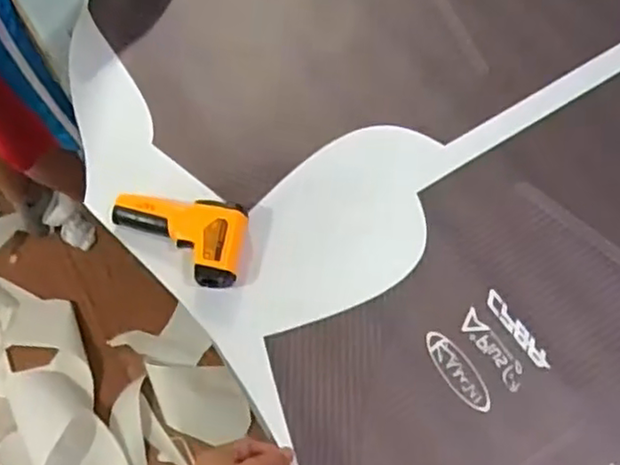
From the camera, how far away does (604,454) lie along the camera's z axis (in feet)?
1.912

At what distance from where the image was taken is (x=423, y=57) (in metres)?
0.778

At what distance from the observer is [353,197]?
717mm

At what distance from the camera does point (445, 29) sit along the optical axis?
2.583 feet

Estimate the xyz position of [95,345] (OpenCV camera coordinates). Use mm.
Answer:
(-451, 238, 1368)

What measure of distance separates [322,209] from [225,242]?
11.9 centimetres

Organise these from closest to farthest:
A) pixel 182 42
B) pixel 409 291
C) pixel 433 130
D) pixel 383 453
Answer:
pixel 383 453 → pixel 409 291 → pixel 433 130 → pixel 182 42

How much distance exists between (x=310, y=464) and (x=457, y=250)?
26.0 cm

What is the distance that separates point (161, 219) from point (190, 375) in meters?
0.734

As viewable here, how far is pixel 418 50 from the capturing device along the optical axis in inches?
30.83

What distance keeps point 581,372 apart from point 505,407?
0.262 ft

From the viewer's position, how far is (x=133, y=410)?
130.6cm

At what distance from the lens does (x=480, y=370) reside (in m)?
0.622

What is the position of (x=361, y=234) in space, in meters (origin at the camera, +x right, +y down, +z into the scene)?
(0.055, 0.002, 0.692)

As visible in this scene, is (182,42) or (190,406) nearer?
(182,42)

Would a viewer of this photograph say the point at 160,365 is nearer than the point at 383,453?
No

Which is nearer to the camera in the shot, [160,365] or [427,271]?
[427,271]

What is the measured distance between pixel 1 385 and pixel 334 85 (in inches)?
39.13

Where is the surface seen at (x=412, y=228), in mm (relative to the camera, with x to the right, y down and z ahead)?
(109, -4, 688)

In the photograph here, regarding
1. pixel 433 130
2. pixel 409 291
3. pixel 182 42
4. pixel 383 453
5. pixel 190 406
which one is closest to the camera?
pixel 383 453

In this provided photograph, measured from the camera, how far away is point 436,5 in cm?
80.4

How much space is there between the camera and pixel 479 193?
70.3 centimetres

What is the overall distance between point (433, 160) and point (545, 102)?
0.154 m
